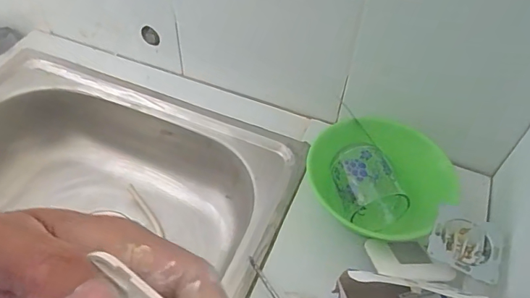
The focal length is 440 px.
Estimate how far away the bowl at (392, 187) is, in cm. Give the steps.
Edges: (310, 180), (458, 180)
True size ≈ 17.7 cm
Size in the image = 458 - 310 = 148 px
Distance = focal length × true size / size in the image = 440 × 17.7 / 148 = 52.6 cm
